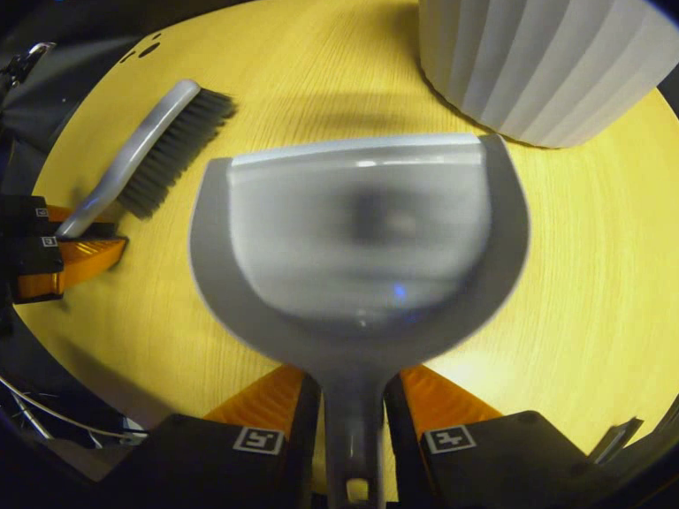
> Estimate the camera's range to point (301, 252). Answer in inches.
6.7in
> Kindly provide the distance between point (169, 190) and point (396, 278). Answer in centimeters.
20.6cm
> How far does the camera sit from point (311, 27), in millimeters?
235mm
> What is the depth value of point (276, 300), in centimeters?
16.8cm
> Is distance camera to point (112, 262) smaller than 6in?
No
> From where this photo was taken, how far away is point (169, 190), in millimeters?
212mm
